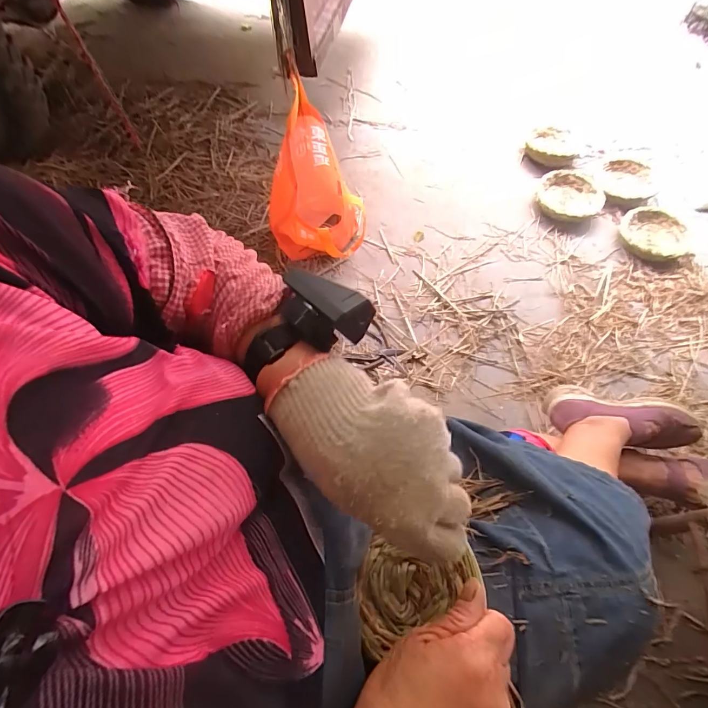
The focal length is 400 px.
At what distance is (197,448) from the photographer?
0.674 feet

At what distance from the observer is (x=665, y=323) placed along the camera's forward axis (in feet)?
3.23

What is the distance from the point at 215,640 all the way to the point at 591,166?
4.962 feet

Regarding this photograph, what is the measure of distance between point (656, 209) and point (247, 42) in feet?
5.17

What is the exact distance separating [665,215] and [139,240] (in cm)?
135.4

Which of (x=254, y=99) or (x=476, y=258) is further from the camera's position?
(x=254, y=99)

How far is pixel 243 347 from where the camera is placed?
281 mm

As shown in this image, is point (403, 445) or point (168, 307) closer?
point (403, 445)

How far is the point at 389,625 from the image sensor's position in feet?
0.92

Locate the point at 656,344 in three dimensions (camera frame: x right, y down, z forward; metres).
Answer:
(0.734, -0.024, 0.957)

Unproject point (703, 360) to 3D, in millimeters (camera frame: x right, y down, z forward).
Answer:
(830, 15, 936)

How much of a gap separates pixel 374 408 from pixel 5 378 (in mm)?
173

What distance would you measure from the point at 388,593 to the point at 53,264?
0.30 m

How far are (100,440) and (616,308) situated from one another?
1.15m

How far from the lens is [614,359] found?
930 millimetres

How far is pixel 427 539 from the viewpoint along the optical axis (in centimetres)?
22.4

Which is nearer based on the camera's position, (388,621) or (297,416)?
(297,416)

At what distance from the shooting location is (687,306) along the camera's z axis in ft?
3.28

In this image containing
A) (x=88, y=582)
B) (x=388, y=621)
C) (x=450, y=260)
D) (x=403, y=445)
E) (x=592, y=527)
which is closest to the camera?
(x=88, y=582)

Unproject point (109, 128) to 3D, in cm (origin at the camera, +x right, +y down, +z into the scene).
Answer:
(-78.9, -72.7, 127.7)

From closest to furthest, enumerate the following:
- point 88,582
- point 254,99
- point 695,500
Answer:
point 88,582, point 695,500, point 254,99

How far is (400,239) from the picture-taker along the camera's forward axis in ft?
3.71

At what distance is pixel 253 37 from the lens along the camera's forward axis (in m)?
1.55
